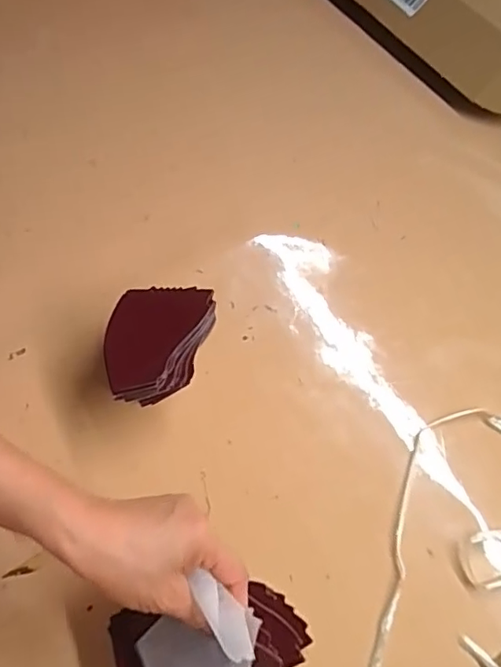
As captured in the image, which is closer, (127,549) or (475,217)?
(127,549)

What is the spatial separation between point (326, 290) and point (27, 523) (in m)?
0.346

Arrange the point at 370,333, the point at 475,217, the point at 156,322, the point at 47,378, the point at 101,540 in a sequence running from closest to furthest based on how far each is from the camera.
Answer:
the point at 101,540
the point at 156,322
the point at 47,378
the point at 370,333
the point at 475,217

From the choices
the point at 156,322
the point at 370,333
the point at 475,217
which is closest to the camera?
the point at 156,322

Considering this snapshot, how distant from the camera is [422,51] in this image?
649 millimetres

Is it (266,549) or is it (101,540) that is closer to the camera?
(101,540)

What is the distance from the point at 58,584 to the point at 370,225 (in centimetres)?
44.2

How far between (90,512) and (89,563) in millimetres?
27

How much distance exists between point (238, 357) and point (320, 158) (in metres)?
0.266

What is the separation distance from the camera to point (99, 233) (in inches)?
22.09

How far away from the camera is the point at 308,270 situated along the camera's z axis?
0.569 m

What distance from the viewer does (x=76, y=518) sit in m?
0.355

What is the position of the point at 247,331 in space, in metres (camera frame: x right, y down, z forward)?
(-0.004, -0.008, 0.543)

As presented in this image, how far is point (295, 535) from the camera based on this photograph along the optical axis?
1.625ft

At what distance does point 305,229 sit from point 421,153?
18.9 centimetres

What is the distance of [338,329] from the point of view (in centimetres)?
55.6

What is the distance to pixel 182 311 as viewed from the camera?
0.458 metres

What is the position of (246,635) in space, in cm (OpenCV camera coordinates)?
(-0.4, 17.6, 37.4)

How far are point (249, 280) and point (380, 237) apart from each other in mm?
156

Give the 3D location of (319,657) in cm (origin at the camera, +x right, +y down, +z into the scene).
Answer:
(4.9, 23.2, 46.6)

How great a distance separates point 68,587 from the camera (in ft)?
1.511

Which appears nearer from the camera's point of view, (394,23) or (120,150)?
(120,150)

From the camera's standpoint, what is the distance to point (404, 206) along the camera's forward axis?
23.78 inches
